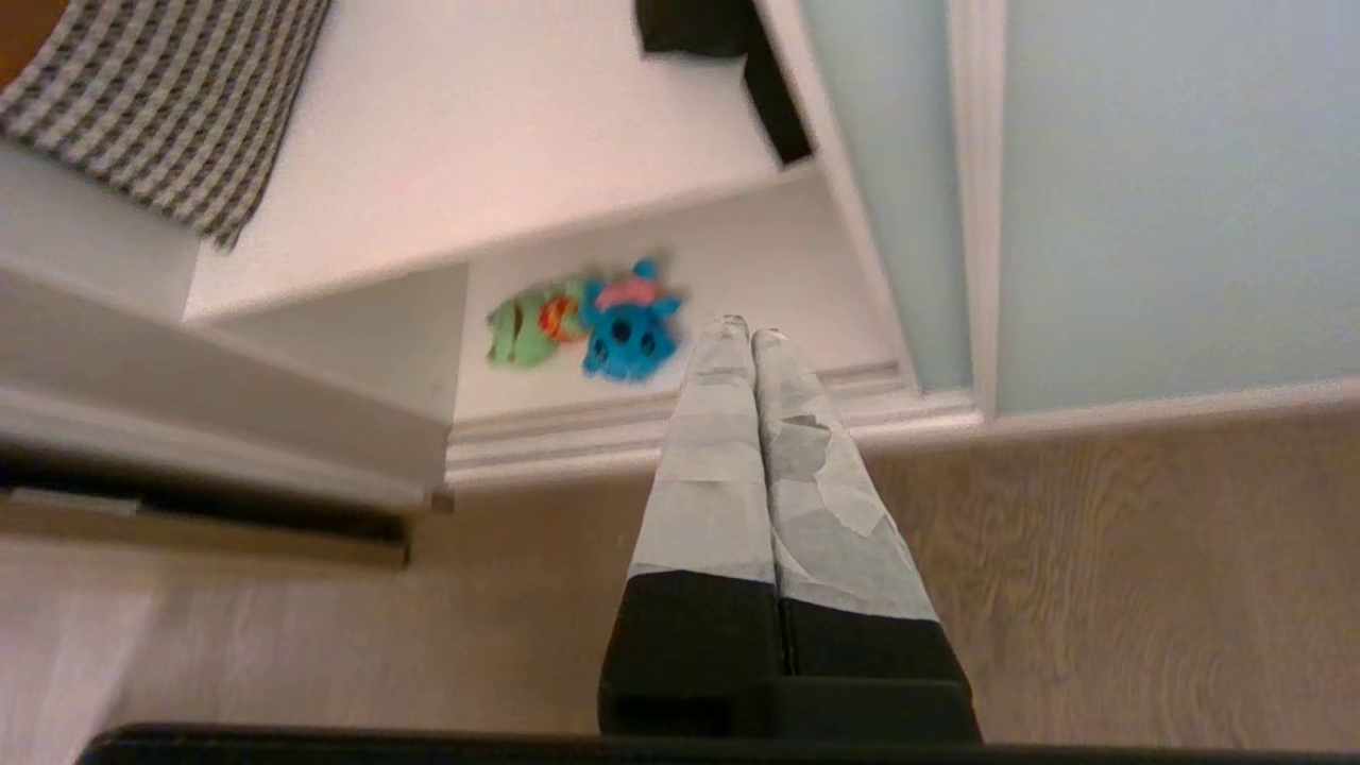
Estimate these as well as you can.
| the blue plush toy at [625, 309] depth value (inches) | 39.7 |
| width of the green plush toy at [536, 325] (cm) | 14.3 |
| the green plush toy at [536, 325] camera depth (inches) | 42.5 |
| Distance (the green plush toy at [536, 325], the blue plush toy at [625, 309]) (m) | 0.165 |
